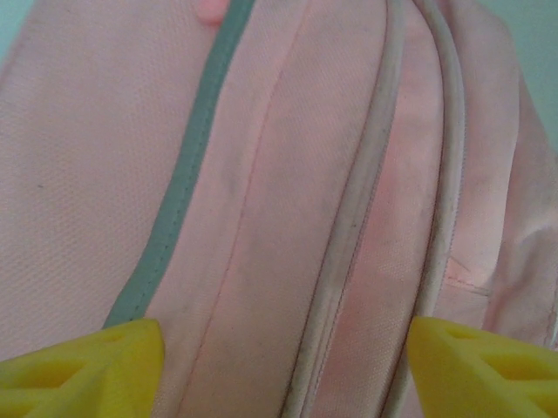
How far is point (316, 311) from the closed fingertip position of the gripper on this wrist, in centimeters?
1.1

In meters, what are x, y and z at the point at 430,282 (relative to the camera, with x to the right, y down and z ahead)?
(0.051, 0.025, 0.116)

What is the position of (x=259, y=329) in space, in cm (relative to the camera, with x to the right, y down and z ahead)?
(-0.6, 3.6, 10.0)

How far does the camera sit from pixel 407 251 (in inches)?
4.67

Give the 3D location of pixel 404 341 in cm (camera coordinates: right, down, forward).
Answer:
(4.2, 4.4, 11.4)

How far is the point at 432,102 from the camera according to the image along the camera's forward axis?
0.417 ft

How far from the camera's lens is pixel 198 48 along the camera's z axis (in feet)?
0.43

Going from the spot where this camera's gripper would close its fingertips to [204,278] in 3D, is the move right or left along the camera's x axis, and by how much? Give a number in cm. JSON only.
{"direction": "left", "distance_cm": 2.4}

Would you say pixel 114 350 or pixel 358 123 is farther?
pixel 358 123

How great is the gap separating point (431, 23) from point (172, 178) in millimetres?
117

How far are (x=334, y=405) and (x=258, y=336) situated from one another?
37mm

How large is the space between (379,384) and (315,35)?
119mm

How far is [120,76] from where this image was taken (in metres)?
0.13

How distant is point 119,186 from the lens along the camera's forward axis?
0.390 feet

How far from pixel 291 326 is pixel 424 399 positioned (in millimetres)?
38

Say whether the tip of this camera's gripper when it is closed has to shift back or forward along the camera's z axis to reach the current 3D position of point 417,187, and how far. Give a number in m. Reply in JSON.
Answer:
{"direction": "forward", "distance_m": 0.028}

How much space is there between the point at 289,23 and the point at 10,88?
4.21 inches

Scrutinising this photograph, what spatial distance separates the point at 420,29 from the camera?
0.439 feet

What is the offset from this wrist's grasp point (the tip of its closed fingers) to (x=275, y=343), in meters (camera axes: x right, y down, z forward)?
(-0.003, 0.004, 0.005)

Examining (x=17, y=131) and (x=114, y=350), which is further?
(x=17, y=131)

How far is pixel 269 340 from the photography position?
3.91 inches

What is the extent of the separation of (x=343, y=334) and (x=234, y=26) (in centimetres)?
11.1

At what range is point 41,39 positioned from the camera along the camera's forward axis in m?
0.13

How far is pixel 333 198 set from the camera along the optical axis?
104 mm

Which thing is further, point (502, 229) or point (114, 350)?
point (502, 229)
